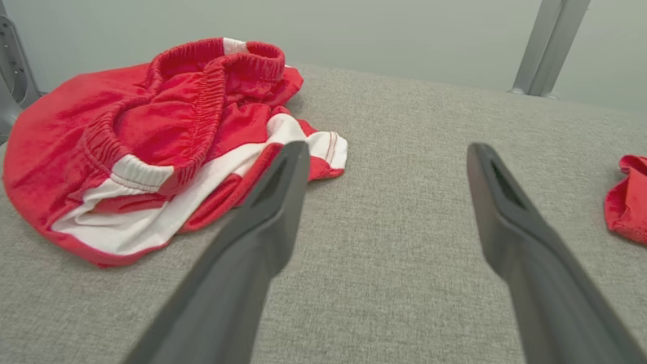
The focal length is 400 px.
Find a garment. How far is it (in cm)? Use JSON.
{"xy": [144, 145], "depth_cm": 21.1}
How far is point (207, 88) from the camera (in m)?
0.24
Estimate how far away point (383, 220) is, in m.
0.24
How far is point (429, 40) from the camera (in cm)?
69.1
